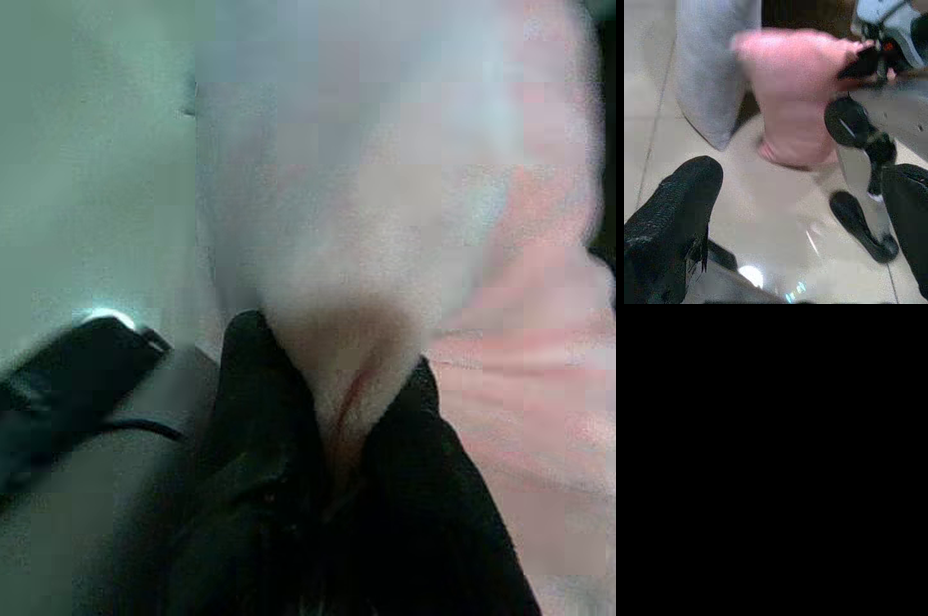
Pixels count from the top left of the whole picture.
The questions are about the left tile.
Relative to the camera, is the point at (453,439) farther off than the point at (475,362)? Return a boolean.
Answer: False
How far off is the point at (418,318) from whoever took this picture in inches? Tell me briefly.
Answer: Approximately 2.6 inches.
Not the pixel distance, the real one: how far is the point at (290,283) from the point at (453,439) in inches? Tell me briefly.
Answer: They're about 1.1 inches apart.
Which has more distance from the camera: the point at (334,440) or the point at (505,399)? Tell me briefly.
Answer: The point at (505,399) is the more distant one.
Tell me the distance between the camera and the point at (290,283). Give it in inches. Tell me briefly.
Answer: I'd estimate 2.7 inches.
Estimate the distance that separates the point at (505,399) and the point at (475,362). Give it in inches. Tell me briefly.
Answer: Straight line: 0.4 inches.
